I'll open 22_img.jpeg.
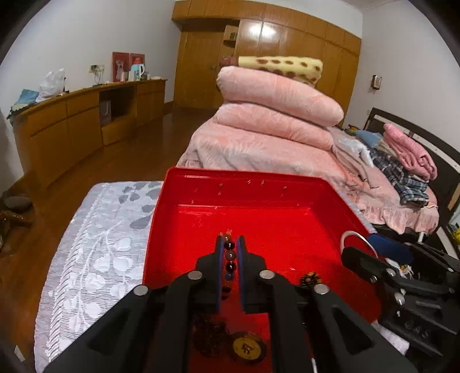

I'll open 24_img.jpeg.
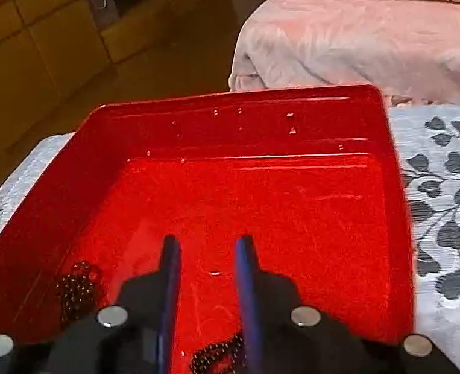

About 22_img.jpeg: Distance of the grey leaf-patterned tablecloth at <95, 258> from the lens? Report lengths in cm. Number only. 16
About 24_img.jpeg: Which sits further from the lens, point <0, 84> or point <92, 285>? point <0, 84>
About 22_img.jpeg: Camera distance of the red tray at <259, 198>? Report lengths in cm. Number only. 27
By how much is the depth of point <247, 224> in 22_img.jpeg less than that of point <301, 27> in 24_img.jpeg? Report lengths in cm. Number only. 42
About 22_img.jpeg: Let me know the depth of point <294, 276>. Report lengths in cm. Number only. 19
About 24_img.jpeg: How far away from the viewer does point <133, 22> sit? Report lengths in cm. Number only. 182
